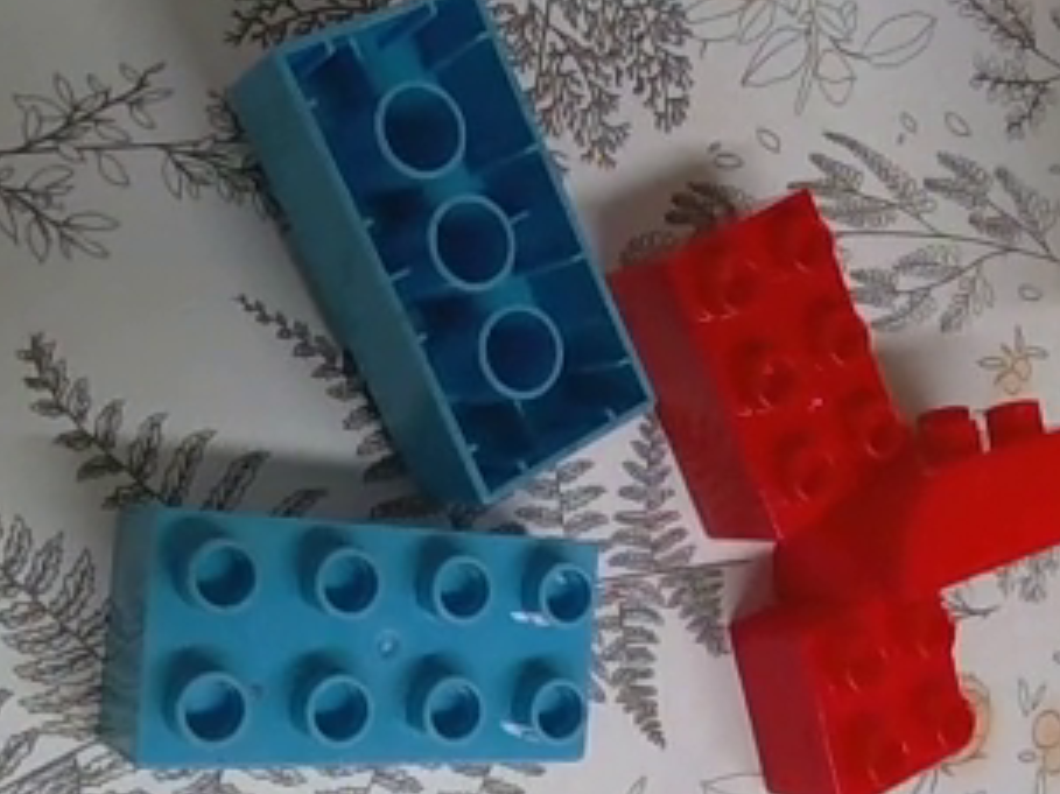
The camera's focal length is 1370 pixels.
Using only one horizontal arrow key, which one, right or left, walks a crosshair from the light blue brick located at (358,638) onto the red brick located at (760,362)?

right

Does nudging the darker blue brick located at (460,250) toward the left edge of the picture mean closing in on the red brick located at (760,362) sideways?

no

If I poke the light blue brick located at (358,638) on its left side, will it slide toward the centre of the photo?

yes

If the photo were a map with north at the top, would the red brick located at (760,362) be north of the light blue brick located at (358,638)?

yes

